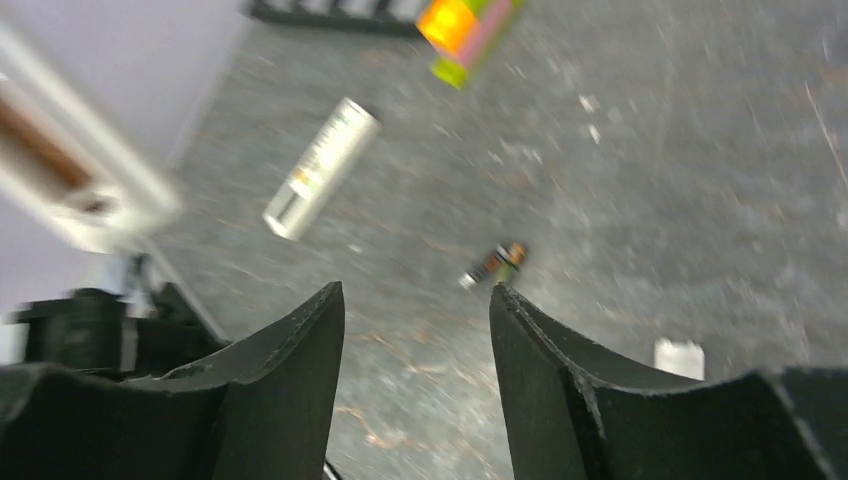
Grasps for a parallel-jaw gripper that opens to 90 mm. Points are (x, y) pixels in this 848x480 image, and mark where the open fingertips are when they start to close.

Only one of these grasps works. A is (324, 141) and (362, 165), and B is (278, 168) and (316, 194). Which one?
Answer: A

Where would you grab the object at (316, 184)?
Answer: [[301, 165], [337, 210]]

